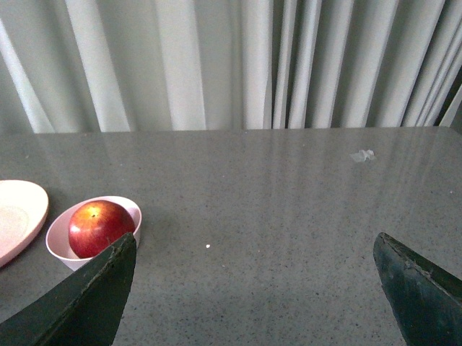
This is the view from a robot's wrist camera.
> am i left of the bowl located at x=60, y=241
Nope
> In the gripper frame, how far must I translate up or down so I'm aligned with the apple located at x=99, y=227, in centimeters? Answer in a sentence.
For the arm to point straight at the apple located at x=99, y=227, its up/down shift in the gripper's own frame is 15.2 cm down.
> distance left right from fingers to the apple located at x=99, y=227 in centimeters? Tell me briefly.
Should be 16.4 cm to the left.
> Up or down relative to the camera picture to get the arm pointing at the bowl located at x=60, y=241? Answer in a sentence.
It has to go down to point at the bowl located at x=60, y=241.
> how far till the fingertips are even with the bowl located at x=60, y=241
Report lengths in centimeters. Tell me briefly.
About 21.3 cm along the axis.
